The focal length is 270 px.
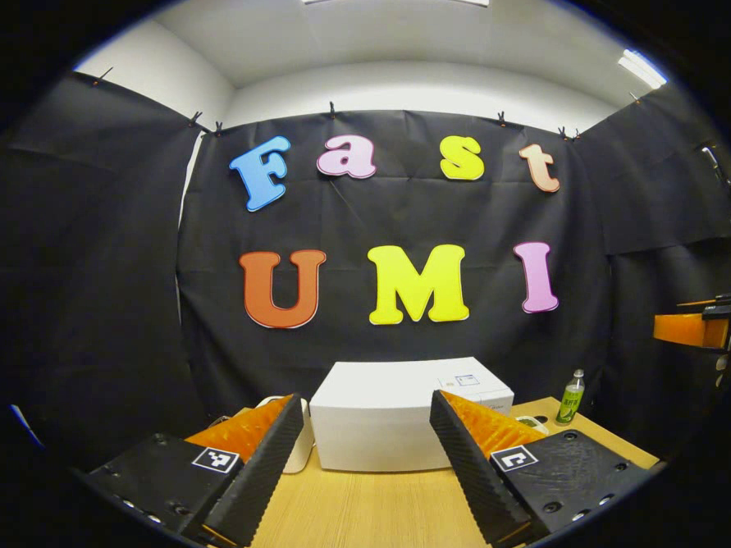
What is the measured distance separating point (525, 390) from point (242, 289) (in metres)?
1.10

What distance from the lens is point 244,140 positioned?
0.88 m

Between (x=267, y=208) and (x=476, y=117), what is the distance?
1.01m

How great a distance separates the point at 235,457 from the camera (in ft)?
0.20

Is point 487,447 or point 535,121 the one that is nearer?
point 487,447

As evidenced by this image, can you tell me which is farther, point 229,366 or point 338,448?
point 229,366

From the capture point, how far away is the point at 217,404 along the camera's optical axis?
750mm

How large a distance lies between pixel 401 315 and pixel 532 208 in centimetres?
69.0

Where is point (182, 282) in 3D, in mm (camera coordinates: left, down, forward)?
(651, 28, 769)

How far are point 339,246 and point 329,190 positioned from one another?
234mm

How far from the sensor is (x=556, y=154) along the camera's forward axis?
2.726 ft

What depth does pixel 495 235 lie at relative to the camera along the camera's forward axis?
2.804ft

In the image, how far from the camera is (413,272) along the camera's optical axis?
849mm

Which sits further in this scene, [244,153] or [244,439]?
[244,153]

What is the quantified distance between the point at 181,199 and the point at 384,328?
0.91 metres

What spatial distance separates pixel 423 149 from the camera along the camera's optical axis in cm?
90.3

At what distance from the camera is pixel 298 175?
87.0 cm

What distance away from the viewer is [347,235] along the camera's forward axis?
2.804 feet

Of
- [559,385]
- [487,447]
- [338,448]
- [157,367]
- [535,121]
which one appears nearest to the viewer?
[487,447]

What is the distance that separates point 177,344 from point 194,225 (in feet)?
1.61

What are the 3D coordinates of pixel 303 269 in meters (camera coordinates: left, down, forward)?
(0.199, -0.017, 0.833)

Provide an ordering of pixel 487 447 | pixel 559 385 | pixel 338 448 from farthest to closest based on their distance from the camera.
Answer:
pixel 559 385 → pixel 338 448 → pixel 487 447

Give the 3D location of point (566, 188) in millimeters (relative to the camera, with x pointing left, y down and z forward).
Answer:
(-849, -426, 817)
